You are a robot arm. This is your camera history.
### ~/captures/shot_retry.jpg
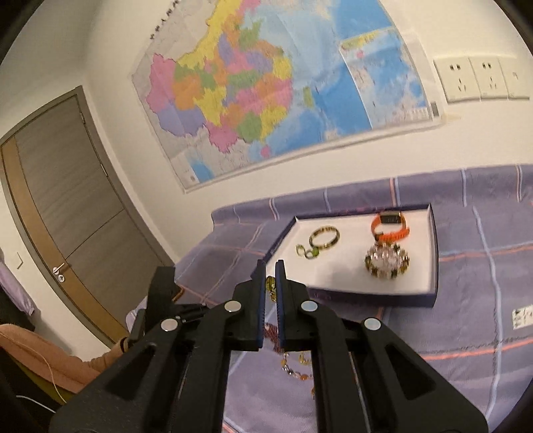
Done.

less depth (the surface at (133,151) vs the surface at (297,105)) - The surface at (297,105).
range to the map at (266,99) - 0.432 m.
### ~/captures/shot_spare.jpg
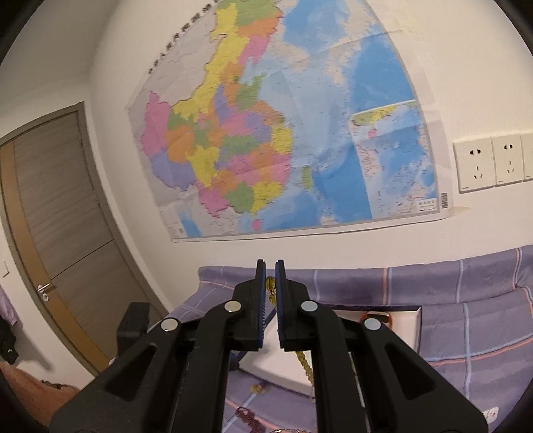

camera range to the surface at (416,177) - 0.274 m.
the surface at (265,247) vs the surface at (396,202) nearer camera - The surface at (396,202).
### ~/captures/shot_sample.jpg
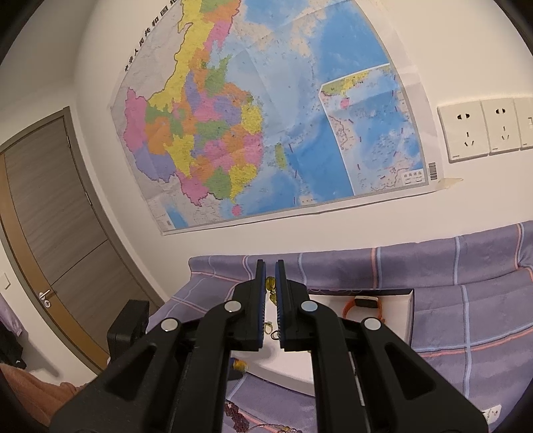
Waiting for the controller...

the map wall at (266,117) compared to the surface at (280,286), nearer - The surface at (280,286).
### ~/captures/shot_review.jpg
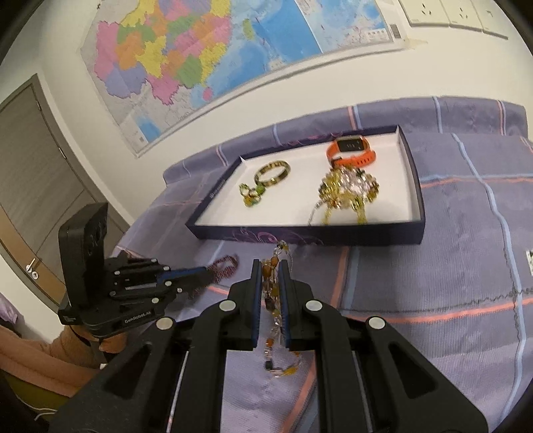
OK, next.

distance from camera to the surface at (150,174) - 0.767 m.
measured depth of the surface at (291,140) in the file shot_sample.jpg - 0.337 m.
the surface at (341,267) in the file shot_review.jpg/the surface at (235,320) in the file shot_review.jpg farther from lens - The surface at (341,267) in the file shot_review.jpg.
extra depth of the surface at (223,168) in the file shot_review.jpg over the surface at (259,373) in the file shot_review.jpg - 0.342 m.
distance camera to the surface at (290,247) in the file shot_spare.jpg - 0.489 m.
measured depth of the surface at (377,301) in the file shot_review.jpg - 0.130 m.
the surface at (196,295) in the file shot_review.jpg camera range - 0.219 m.
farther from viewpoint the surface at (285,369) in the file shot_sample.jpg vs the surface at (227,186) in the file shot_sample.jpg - The surface at (227,186) in the file shot_sample.jpg.
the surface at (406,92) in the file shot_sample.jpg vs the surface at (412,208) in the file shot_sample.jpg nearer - The surface at (406,92) in the file shot_sample.jpg.
